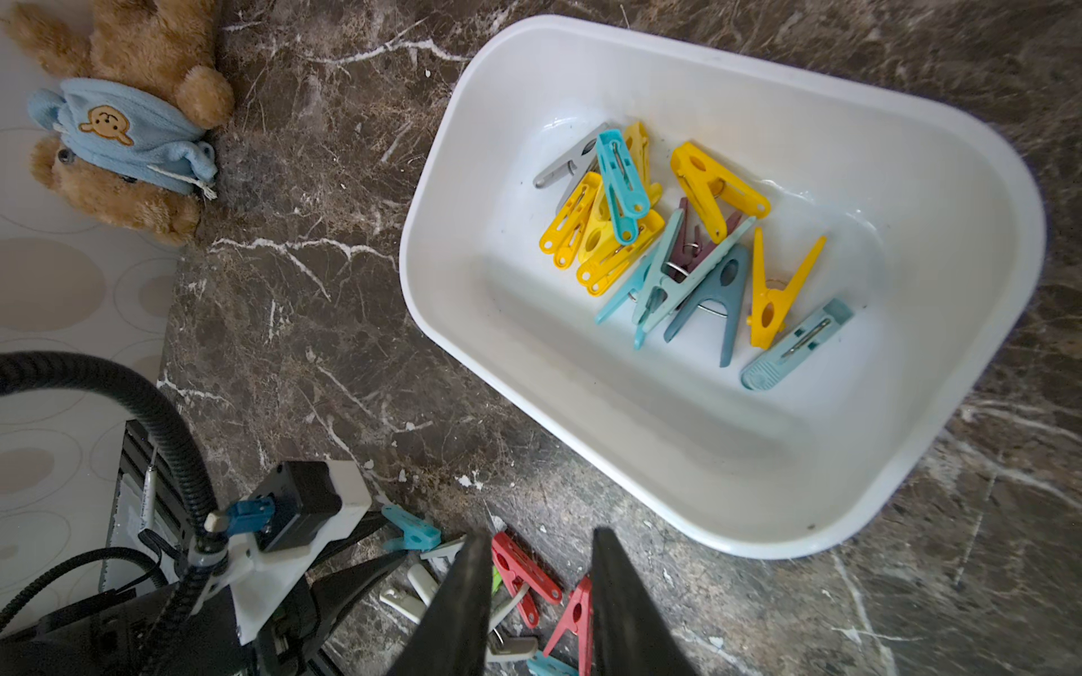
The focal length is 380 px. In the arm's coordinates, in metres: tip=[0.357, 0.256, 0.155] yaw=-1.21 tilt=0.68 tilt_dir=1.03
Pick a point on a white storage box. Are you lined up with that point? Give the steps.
White storage box: at (772, 470)
Where the gripper would land, going straight down: (621, 470)
Offset right in the picture ≈ 0.060 m
Offset up in the picture ≈ -0.006 m
Picture right, in the arm's axes = (cos(yaw), sin(yaw)) = (cos(-1.21), sin(-1.21)) = (0.353, -0.936)
Picture up, in the arm's axes = (-sin(yaw), cos(yaw)) = (0.936, 0.353)
Move = offset right × picture right + offset up × picture up = 0.060 × (0.353, -0.936) + (-0.006) × (0.936, 0.353) = (0.016, -0.058) m
New position = tip + move = (0.357, 0.256) + (0.016, -0.058) = (0.373, 0.198) m
Length of the move = √(0.016² + (-0.058)²) = 0.060 m
Lined up (within 0.02 m)? 0.060 ≥ 0.02, so no
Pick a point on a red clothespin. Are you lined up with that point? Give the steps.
Red clothespin: at (520, 571)
Where the gripper would land, going straight down: (621, 470)
Offset right in the picture ≈ -0.080 m
Offset up in the picture ≈ -0.085 m
Picture right, in the arm's axes = (cos(yaw), sin(yaw)) = (cos(-1.21), sin(-1.21)) = (0.353, -0.936)
Picture up, in the arm's axes = (-sin(yaw), cos(yaw)) = (0.936, 0.353)
Move = offset right × picture right + offset up × picture up = -0.080 × (0.353, -0.936) + (-0.085) × (0.936, 0.353) = (-0.108, 0.045) m
New position = tip + move = (0.357, 0.256) + (-0.108, 0.045) = (0.249, 0.301) m
Length of the move = √((-0.108)² + 0.045²) = 0.117 m
Lined up (within 0.02 m)? 0.117 ≥ 0.02, so no
